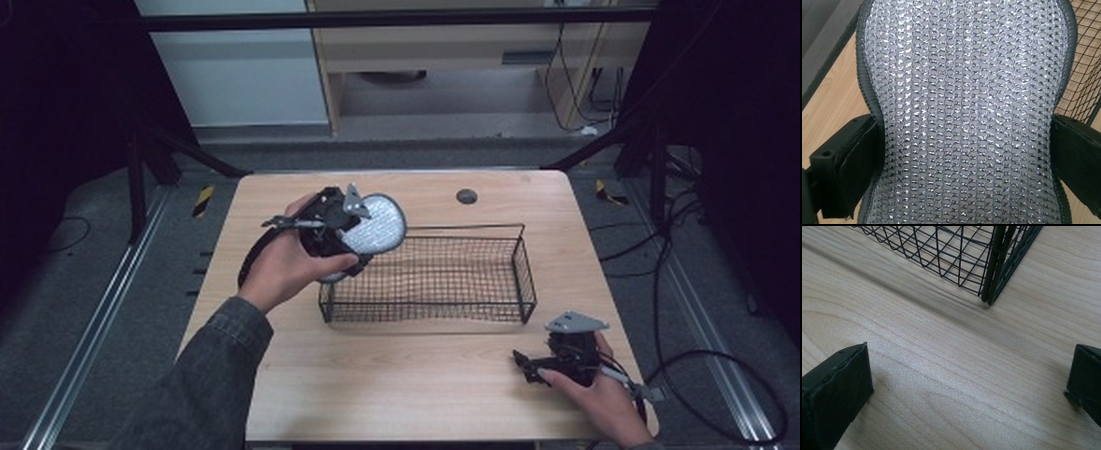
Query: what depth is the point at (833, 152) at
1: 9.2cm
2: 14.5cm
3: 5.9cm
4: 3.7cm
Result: 3
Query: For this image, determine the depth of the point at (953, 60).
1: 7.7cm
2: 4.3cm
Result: 1
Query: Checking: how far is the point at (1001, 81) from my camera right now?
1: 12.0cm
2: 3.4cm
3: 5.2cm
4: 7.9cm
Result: 4
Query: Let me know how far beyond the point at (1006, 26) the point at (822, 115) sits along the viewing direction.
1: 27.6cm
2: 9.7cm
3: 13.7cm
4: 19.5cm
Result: 1
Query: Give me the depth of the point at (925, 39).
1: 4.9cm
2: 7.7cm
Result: 2
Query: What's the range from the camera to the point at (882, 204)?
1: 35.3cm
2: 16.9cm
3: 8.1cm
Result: 3
